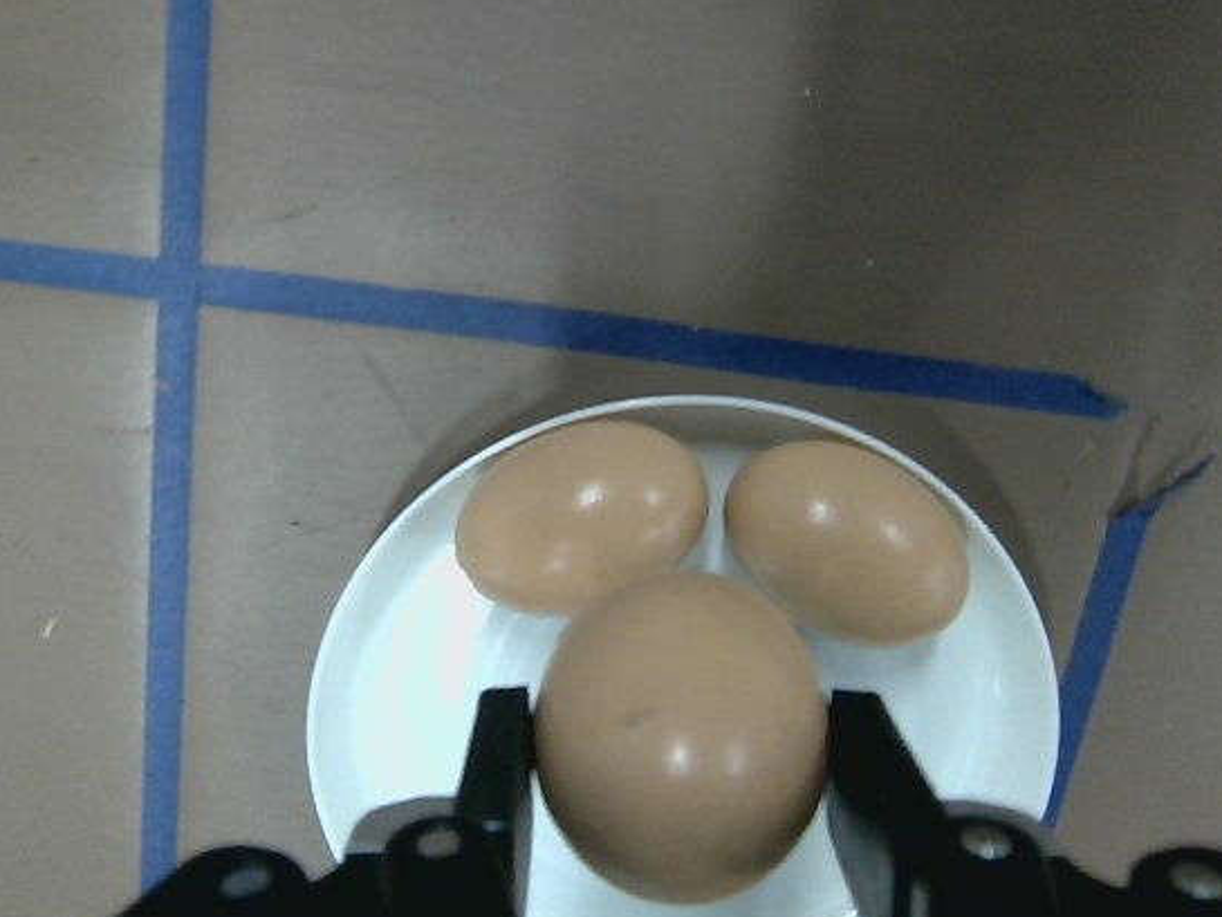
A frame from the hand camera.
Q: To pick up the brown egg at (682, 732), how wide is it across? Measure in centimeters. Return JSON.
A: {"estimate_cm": 3.7}
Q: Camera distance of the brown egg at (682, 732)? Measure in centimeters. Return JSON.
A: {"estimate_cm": 12.4}
